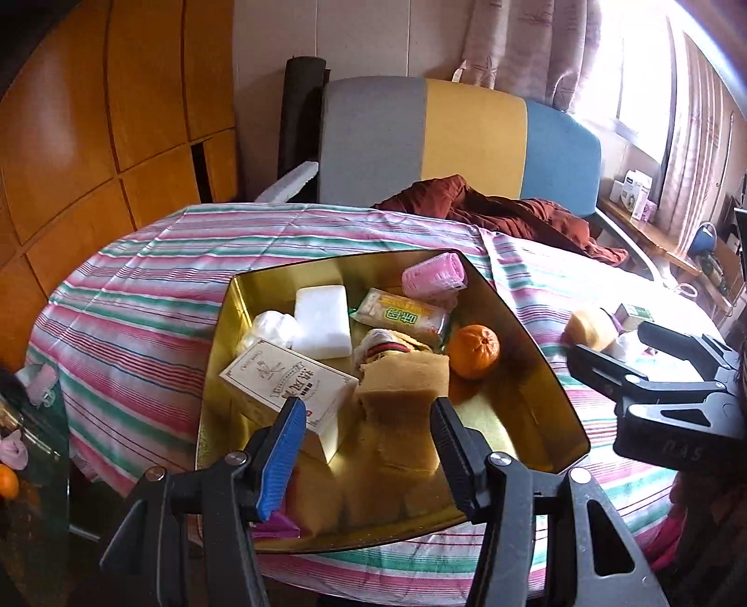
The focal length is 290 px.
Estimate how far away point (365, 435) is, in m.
0.22
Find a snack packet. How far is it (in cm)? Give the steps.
Location: (401, 317)
Edge pixels: (361, 301), (444, 331)
Size in pixels = sqrt((444 - 361)**2 + (331 - 301)**2) = 88 px
True size ~ 9.3 cm
Depth = focal length * true size / size in pixels = 290 * 9.3 / 88 = 30.6 cm
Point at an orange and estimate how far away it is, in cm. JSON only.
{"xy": [475, 351], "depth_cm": 23.7}
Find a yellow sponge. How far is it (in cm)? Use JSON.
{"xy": [589, 328], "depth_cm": 26.6}
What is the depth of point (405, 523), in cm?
17.1
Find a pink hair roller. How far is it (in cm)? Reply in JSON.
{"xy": [434, 275], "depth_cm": 28.9}
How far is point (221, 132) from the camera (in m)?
0.94
